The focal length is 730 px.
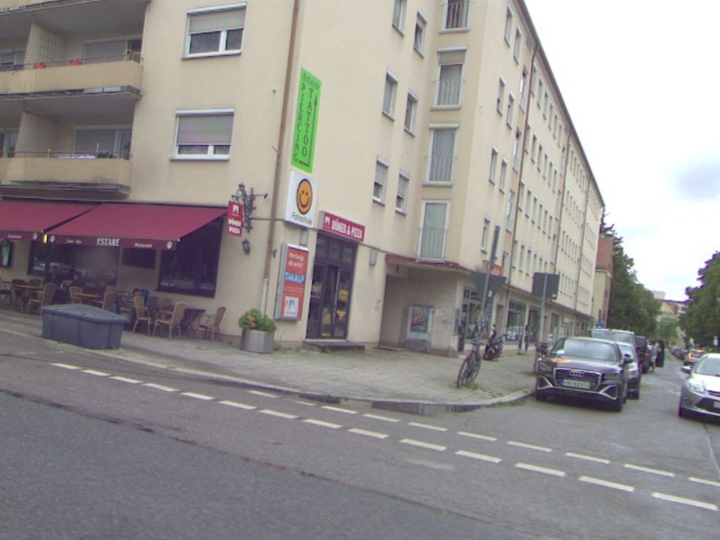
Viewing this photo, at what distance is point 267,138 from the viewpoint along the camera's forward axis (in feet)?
61.3

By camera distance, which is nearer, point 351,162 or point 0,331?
point 0,331

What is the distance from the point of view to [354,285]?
22851 mm

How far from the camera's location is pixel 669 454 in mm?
11035

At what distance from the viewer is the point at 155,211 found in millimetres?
19084

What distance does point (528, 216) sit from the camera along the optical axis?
38661 mm

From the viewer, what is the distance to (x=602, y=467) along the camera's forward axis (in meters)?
9.22

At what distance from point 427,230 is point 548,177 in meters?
18.5

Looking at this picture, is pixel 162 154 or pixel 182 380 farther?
pixel 162 154

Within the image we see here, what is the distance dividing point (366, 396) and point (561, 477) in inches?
210

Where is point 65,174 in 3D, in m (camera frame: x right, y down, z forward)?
(-8.77, -2.74, 20.78)

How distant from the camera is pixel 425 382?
1646cm

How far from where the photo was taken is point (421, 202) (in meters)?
27.5

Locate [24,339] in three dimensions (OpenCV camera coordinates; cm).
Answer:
(-686, 136, 1410)

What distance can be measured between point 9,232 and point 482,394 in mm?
13102

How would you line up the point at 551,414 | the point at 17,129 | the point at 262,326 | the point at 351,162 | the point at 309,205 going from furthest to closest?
1. the point at 17,129
2. the point at 351,162
3. the point at 309,205
4. the point at 262,326
5. the point at 551,414

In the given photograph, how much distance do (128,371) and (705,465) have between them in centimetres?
893

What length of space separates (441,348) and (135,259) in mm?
11775

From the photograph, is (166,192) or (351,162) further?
(351,162)

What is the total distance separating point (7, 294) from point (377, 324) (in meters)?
12.1

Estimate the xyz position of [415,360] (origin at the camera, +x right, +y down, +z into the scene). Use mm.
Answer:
(1634, 2660, 22600)

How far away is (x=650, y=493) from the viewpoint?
317 inches

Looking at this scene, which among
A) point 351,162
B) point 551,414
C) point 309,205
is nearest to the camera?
point 551,414
